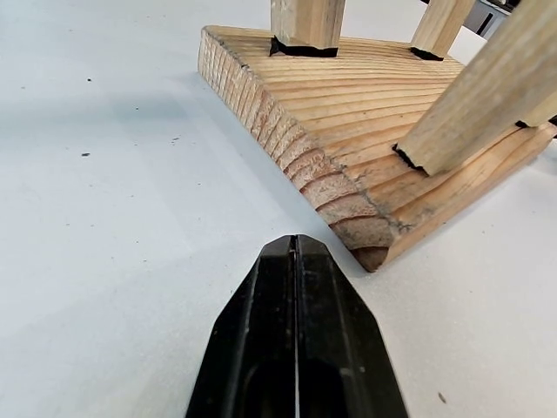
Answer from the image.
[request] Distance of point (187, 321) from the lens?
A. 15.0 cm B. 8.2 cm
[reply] B
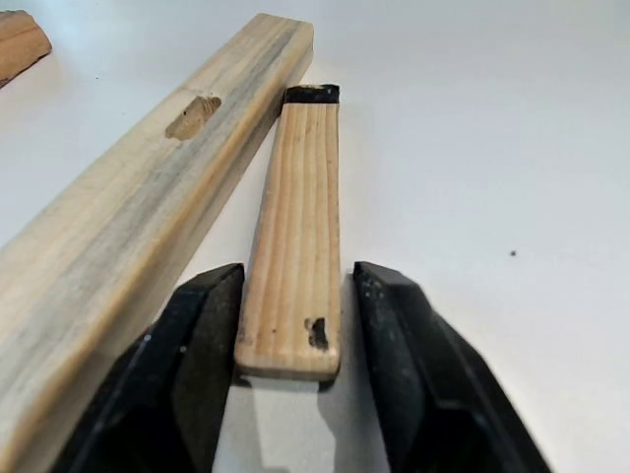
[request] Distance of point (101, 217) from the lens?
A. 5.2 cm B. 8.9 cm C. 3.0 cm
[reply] B
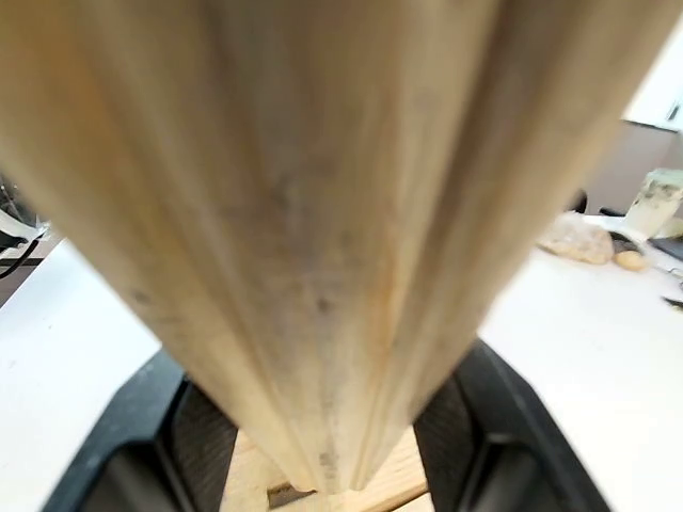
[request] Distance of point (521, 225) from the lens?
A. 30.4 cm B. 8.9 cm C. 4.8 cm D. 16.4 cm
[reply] C
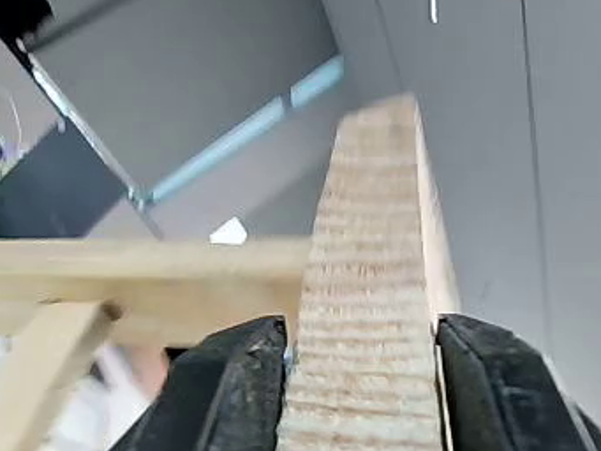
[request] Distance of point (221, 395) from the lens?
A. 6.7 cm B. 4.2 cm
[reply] A
